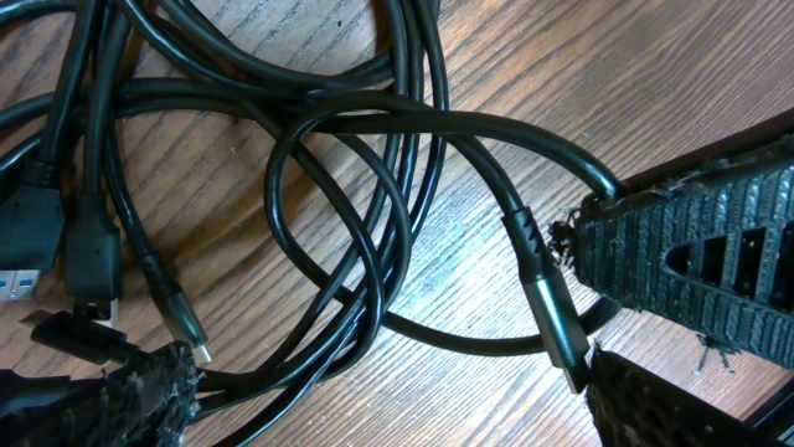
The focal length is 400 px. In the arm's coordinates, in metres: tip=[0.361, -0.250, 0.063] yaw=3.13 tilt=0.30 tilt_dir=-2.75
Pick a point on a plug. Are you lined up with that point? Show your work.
Plug: at (92, 231)
Where the gripper would land: (365, 295)
Offset right in the picture ~ -0.080 m
Offset up in the picture ~ 0.019 m
Picture right, in the arm's axes = (cos(yaw), sin(yaw)) = (cos(3.13), sin(3.13)) = (-1.000, 0.012)
Picture up, in the arm's axes = (-sin(yaw), cos(yaw)) = (-0.012, -1.000)
Move = offset right * picture right + offset up * picture up = -0.080 * (-1.000, 0.012) + 0.019 * (-0.012, -1.000) = (0.080, -0.020) m
New position = tip + move = (0.361, -0.250) + (0.080, -0.020) = (0.441, -0.270) m
Length of the move = sqrt(0.080**2 + (-0.020)**2) = 0.082 m
Lined up (within 0.02 m)? 0.082 >= 0.02, so no
